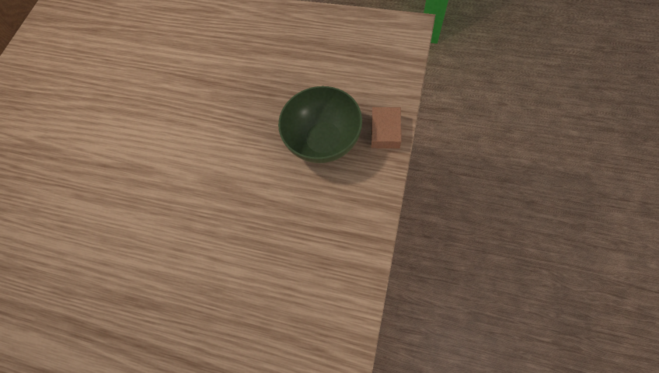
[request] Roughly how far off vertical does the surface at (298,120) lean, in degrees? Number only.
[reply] 45
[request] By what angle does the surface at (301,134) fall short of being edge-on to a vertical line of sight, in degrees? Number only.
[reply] 56
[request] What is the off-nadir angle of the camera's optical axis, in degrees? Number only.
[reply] 22
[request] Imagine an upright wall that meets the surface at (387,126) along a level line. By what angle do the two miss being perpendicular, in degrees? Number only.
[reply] 0
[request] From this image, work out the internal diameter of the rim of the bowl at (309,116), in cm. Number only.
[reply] 13.6
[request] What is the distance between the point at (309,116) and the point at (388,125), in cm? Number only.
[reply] 14.7
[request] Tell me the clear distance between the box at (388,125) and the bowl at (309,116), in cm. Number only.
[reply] 2.2
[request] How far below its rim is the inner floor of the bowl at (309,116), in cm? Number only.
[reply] 5.6
